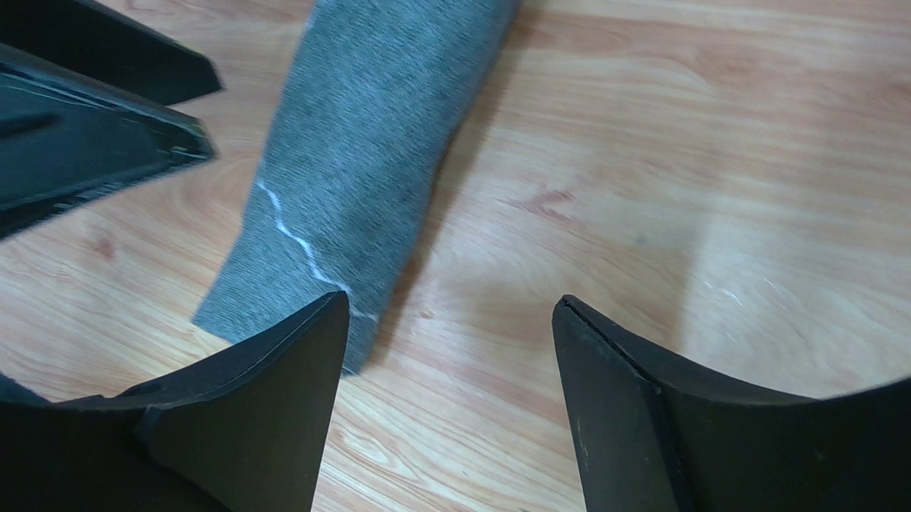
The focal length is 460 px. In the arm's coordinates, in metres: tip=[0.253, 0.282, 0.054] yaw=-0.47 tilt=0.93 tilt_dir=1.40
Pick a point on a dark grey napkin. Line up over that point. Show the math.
Dark grey napkin: at (396, 55)
Where the gripper would land: (485, 295)
Offset right in the image: about -0.018 m
Offset up in the image: about 0.084 m
Image right, in the arm's axes = (cos(yaw), sin(yaw)) = (cos(-0.47), sin(-0.47)) = (0.892, -0.453)
Image up, in the arm's axes = (-sin(yaw), cos(yaw)) = (0.453, 0.892)
Move = offset right * image right + offset up * image up = -0.018 * (0.892, -0.453) + 0.084 * (0.453, 0.892) = (0.022, 0.083) m
Target = tip + move = (0.253, 0.282) + (0.022, 0.083) = (0.275, 0.365) m
Distance to move = sqrt(0.022^2 + 0.083^2) = 0.086 m
Lined up before moving (within 0.02 m)? 0.086 >= 0.02, so no
